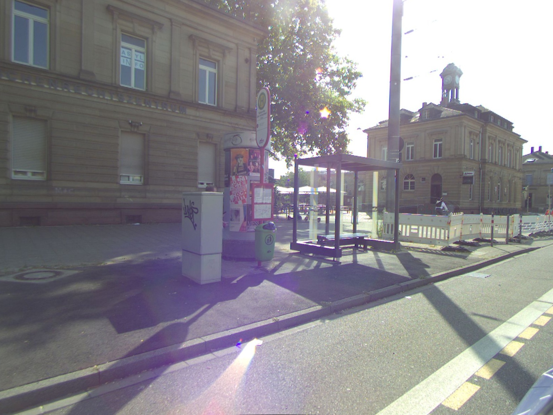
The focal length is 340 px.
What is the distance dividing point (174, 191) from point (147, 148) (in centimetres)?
206

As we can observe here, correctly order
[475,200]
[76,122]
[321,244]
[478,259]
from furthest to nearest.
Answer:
1. [475,200]
2. [76,122]
3. [478,259]
4. [321,244]

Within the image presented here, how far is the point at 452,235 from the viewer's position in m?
11.4

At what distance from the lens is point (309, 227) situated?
52.6ft

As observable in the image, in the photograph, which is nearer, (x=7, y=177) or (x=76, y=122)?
(x=7, y=177)

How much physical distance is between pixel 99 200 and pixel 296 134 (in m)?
23.1

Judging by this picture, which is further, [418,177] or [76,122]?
[418,177]

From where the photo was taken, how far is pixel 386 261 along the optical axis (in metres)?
8.15

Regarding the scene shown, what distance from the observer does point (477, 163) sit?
37.9m

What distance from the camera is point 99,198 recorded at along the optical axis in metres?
13.4

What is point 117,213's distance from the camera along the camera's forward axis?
13.8 meters

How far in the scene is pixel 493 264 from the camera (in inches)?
353

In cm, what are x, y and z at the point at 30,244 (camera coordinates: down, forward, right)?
(87, 845, -603)

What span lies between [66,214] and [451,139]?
3664 centimetres

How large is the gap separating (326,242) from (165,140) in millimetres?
8939

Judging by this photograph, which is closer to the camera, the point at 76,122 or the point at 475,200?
the point at 76,122

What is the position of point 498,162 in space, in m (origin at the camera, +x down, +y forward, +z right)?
(-5.13, 40.03, 26.05)

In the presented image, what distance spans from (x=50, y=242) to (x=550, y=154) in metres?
88.4

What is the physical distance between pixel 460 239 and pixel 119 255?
11.1 m

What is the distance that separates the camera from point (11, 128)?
38.3ft

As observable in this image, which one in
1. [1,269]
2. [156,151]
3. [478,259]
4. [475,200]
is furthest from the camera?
[475,200]

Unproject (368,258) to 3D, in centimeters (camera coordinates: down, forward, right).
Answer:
(120, 837, 226)

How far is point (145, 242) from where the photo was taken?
962 cm
